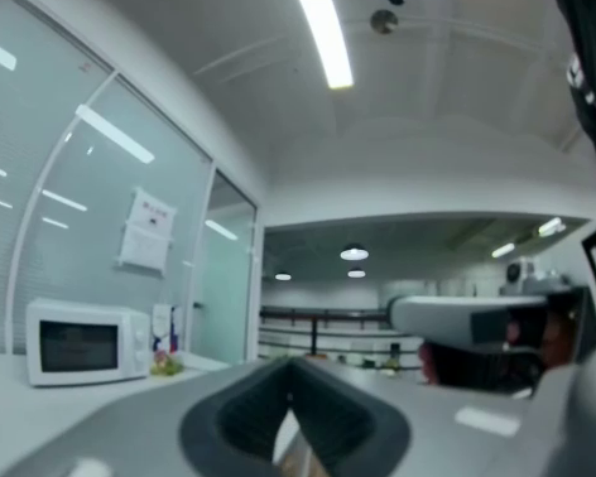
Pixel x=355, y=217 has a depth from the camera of 2.2 metres.
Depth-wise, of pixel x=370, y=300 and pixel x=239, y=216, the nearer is pixel x=239, y=216.
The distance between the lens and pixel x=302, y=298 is 6.5 metres.
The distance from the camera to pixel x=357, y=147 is 2.5 metres.
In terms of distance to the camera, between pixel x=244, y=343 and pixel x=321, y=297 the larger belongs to pixel x=321, y=297.
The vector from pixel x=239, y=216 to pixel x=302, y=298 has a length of 4.8 metres.
